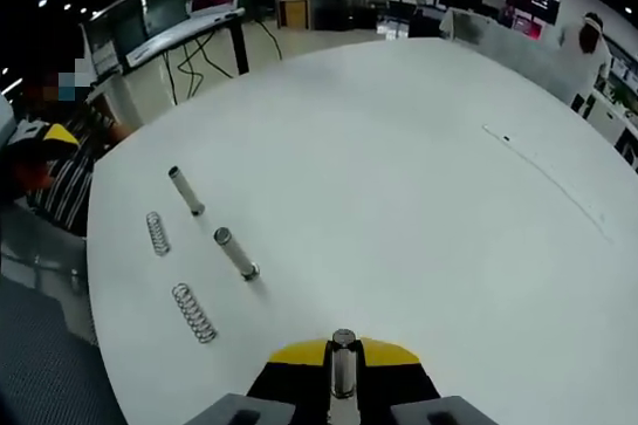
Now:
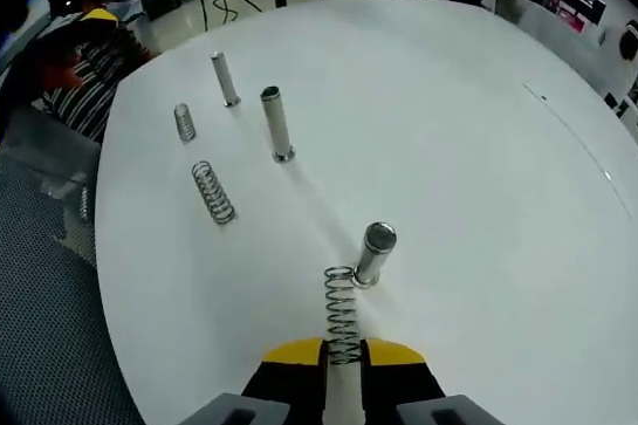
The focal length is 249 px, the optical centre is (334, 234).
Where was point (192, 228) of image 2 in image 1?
[182, 344]
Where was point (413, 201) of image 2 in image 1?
[369, 308]
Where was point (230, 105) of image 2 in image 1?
[195, 214]
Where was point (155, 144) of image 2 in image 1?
[134, 252]
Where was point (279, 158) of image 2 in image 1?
[245, 277]
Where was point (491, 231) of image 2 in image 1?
[447, 319]
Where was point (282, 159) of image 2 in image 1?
[249, 278]
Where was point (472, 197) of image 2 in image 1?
[428, 289]
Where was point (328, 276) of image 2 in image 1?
hidden
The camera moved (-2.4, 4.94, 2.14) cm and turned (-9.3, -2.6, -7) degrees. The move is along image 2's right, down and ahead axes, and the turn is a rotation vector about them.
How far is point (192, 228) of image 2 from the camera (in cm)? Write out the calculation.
In image 1: (182, 344)
Lens distortion: too large to triangulate
Estimated depth ≈ 15.0 cm
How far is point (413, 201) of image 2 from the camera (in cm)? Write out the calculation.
In image 1: (369, 308)
Lens distortion: small
With the camera's turn undone = (369, 308) rotated by (9.3, 2.6, 7) degrees = (373, 270)
Parallax in y = 270 - 201 = 69 px
Pixels from centre = 270 - 234 = 36 px
Depth = (focal length · move down - pixels from centre · move ahead) / parallax = (249 · 4.94 - 36 · 2.14) / 69 = (1230.06 - 77.04) / 69 = 1153.02 / 69 = 16.7 cm
